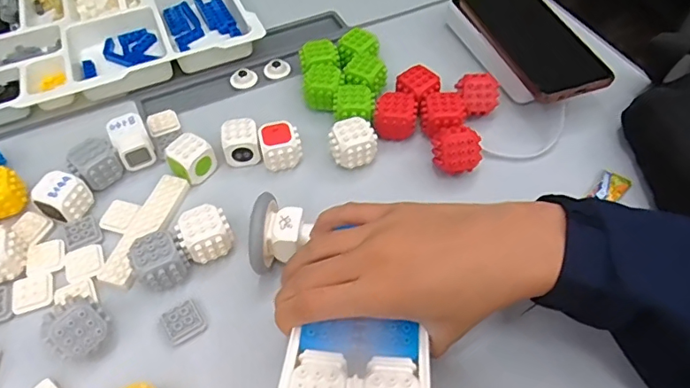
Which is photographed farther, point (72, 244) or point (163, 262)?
point (72, 244)

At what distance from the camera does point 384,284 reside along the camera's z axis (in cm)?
27.9

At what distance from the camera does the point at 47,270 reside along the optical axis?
1.269 feet

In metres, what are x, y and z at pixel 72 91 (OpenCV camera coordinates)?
(-0.259, -0.097, 0.489)

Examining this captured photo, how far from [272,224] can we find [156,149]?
0.522 ft

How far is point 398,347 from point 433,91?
0.811 ft

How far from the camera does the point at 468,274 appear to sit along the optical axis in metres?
0.269

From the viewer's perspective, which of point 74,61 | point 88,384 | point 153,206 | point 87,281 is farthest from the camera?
point 74,61

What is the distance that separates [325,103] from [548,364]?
0.926 ft

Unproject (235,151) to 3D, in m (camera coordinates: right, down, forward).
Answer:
(-0.093, -0.036, 0.438)

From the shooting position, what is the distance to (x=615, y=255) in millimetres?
262

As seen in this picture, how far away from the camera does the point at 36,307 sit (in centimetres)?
37.2

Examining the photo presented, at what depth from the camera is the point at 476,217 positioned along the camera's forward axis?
282 mm

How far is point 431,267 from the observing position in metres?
0.273

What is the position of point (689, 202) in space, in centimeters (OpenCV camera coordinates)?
(25.6, 0.6, 38.1)

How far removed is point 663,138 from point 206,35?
1.484ft

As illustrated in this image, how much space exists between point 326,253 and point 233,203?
6.03 inches

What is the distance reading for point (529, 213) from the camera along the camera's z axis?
0.915 feet

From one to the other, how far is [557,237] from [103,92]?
1.434ft

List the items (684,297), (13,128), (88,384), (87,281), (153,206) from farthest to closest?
1. (13,128)
2. (153,206)
3. (87,281)
4. (88,384)
5. (684,297)

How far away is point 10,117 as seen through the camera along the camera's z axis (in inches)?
19.23

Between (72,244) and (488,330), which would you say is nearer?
(488,330)

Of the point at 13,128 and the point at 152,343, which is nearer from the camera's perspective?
the point at 152,343
